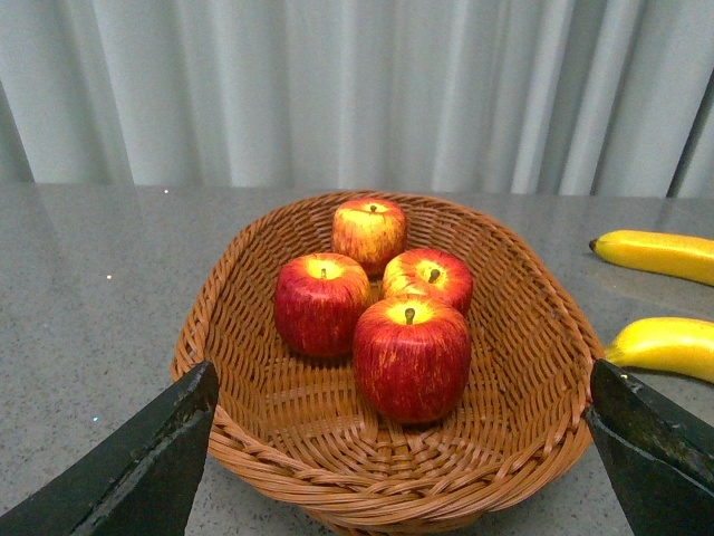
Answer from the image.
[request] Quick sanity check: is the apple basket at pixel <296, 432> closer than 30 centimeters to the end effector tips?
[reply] Yes
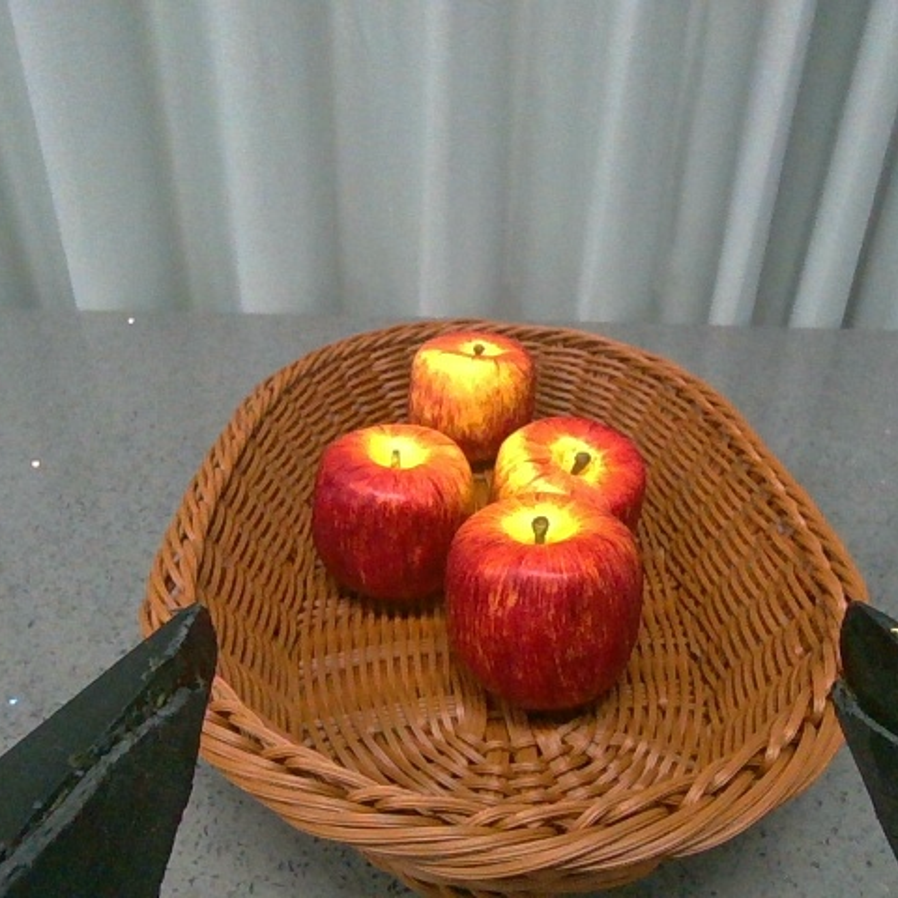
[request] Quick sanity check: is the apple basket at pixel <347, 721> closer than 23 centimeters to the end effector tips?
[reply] Yes
